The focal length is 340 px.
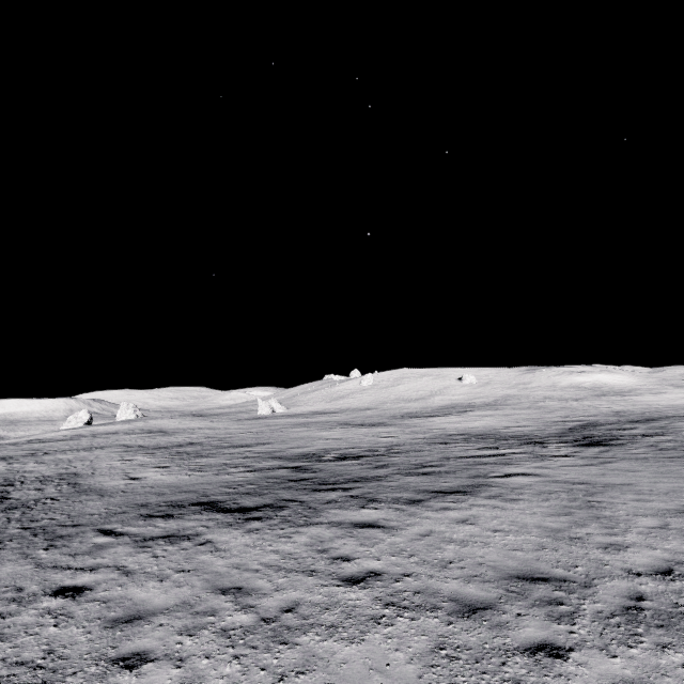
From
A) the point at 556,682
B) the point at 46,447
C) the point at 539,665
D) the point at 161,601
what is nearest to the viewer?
the point at 556,682

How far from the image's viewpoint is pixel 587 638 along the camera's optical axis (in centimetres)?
482

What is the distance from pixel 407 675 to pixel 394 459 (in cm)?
1496

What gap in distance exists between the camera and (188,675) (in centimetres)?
457

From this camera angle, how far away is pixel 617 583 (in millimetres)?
6098

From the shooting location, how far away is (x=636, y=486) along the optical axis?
37.7 feet

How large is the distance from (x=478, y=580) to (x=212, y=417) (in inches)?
2477

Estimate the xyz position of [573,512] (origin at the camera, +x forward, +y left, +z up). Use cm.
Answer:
(955, -646, -476)

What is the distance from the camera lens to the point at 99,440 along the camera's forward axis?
37.5m

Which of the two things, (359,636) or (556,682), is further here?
(359,636)

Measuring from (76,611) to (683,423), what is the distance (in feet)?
121

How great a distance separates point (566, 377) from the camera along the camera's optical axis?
227 ft

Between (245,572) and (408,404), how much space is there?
2246 inches

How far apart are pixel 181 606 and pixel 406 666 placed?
4.13 metres

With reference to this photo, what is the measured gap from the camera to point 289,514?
10820mm

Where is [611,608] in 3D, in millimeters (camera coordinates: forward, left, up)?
(5422, -4278, -4227)

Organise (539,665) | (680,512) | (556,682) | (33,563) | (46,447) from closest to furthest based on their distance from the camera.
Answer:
(556,682) < (539,665) < (33,563) < (680,512) < (46,447)

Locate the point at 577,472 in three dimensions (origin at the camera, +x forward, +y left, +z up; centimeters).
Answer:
(1372, -945, -525)

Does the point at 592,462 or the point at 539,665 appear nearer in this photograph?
the point at 539,665

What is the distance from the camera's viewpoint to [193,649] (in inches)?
199

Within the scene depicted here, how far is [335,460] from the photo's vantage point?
64.9 feet

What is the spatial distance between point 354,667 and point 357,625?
842mm

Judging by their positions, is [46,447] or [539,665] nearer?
[539,665]
